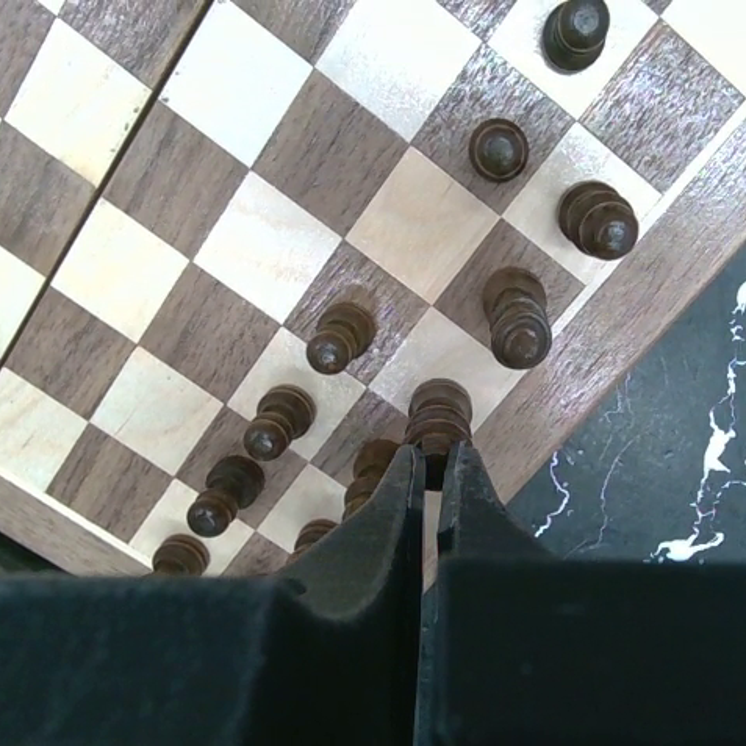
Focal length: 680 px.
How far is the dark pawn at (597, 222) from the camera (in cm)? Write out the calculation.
Real size ~ 1.4 cm
Edges: (575, 245), (621, 198)
Size in the image = sqrt((621 - 575)**2 + (245 - 198)**2) = 66 px
Distance = focal length * real size / size in the image = 680 * 1.4 / 66 = 14.4 cm
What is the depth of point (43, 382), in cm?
19.8
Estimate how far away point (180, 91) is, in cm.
17.1
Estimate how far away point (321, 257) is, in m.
0.184
